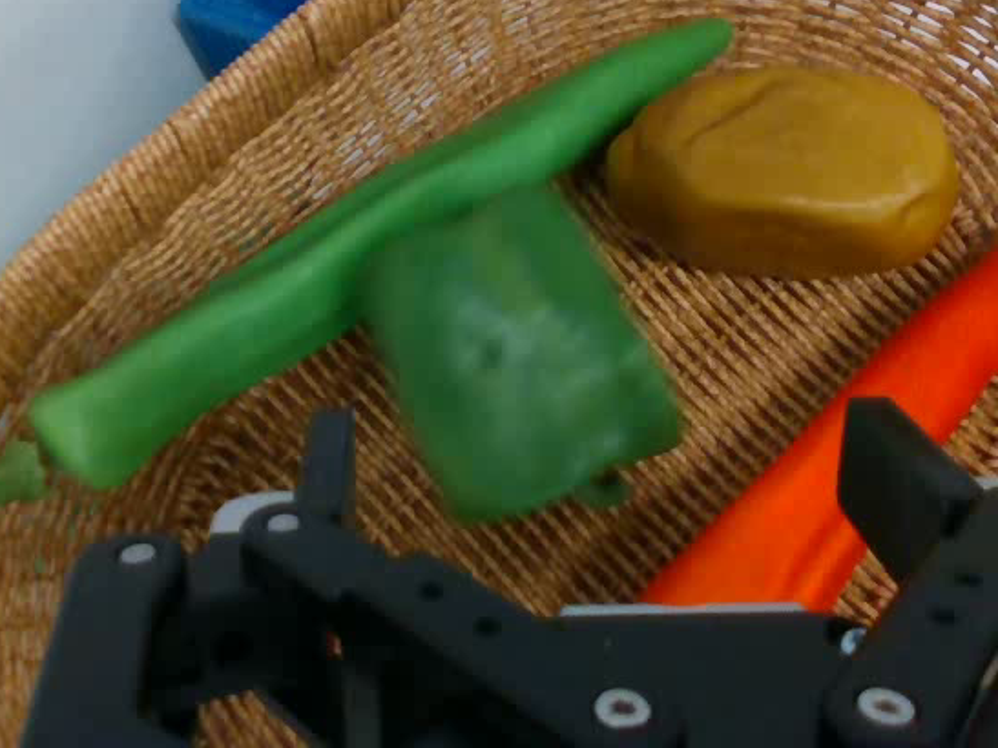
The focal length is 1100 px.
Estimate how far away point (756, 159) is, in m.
0.291
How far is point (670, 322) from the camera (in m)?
0.338
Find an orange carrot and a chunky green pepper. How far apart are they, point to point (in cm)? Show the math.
Orange carrot: pixel (785, 546), depth ~ 27.0 cm
Chunky green pepper: pixel (533, 391), depth ~ 27.2 cm
Offset in the image plane ~ 7.1 cm
Depth offset = 27.2 - 27.0 = 0.2 cm
Distance = sqrt(offset in the image plane**2 + depth offset**2) = sqrt(7.1**2 + 0.2**2) = 7.1 cm
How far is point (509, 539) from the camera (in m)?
0.321
